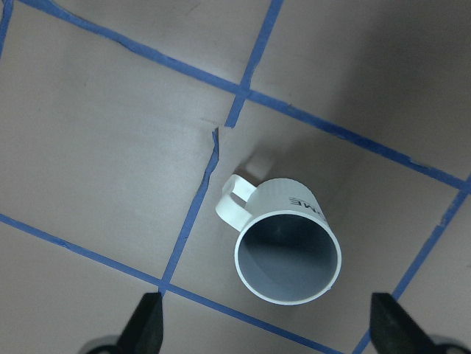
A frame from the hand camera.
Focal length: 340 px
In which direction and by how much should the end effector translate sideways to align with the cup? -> Right by 3.7 cm.
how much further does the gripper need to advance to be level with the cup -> 18.6 cm.
